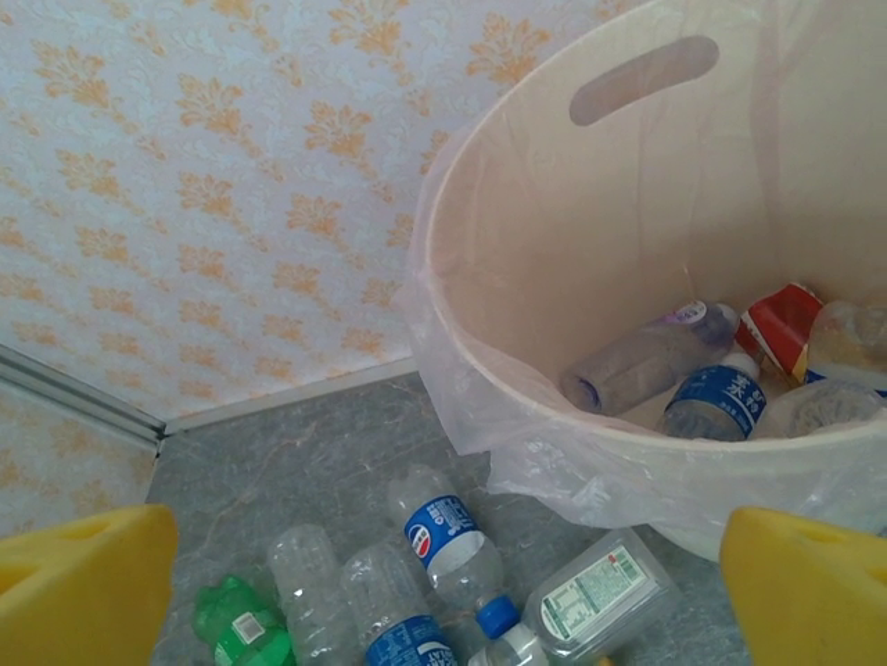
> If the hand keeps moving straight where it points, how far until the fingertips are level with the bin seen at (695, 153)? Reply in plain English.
Along where the gripper points, the separation between its tips and the bin seen at (695, 153) is 12.3 in.
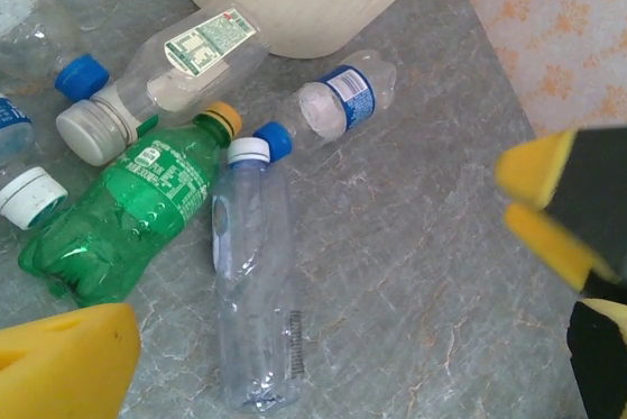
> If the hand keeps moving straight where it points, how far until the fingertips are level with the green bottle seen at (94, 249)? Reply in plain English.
Along where the gripper points, the separation between its tips and the green bottle seen at (94, 249) is 4.7 in.
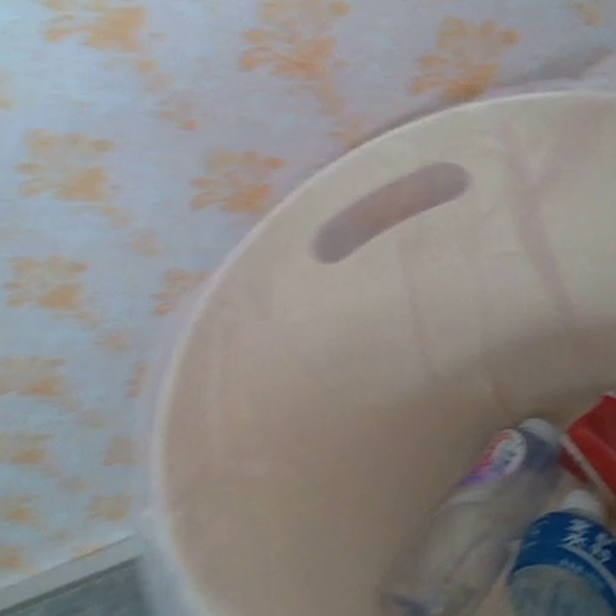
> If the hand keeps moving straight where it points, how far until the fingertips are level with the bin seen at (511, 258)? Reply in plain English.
Along where the gripper points, the separation between its tips and the bin seen at (511, 258) is 11.3 in.
